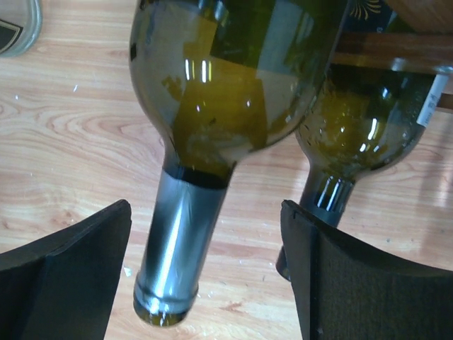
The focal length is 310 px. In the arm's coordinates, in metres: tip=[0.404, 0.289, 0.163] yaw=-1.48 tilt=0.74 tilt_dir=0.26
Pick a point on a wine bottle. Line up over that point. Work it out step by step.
Wine bottle: pixel (231, 56)
Going straight down, the gripper lands at: (205, 208)
Offset right in the picture: about 0.017 m
Offset up in the picture: about 0.062 m
Picture right, in the arm's axes = (cos(yaw), sin(yaw)) = (cos(-1.48), sin(-1.48)) = (0.091, -0.996)
Picture up, in the arm's axes = (-sin(yaw), cos(yaw)) = (0.996, 0.091)
Move = offset right * picture right + offset up * picture up = 0.017 * (0.091, -0.996) + 0.062 * (0.996, 0.091) = (0.063, -0.011) m
Target = tip + move = (0.404, 0.289) + (0.063, -0.011) = (0.467, 0.278) m
Distance to move = sqrt(0.063^2 + (-0.011)^2) = 0.064 m
Already lined up (within 0.02 m)? 0.064 >= 0.02, so no
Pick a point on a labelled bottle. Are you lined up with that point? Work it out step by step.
Labelled bottle: pixel (360, 130)
Going straight down, the gripper lands at: (205, 208)
Offset right in the picture: about 0.079 m
Offset up in the picture: about 0.038 m
Picture right, in the arm's axes = (cos(yaw), sin(yaw)) = (cos(-1.48), sin(-1.48)) = (0.091, -0.996)
Picture up, in the arm's axes = (-sin(yaw), cos(yaw)) = (0.996, 0.091)
Move = offset right * picture right + offset up * picture up = 0.079 * (0.091, -0.996) + 0.038 * (0.996, 0.091) = (0.045, -0.075) m
Target = tip + move = (0.404, 0.289) + (0.045, -0.075) = (0.449, 0.214) m
Distance to move = sqrt(0.045^2 + (-0.075)^2) = 0.087 m
Lined up (within 0.02 m)? 0.087 >= 0.02, so no
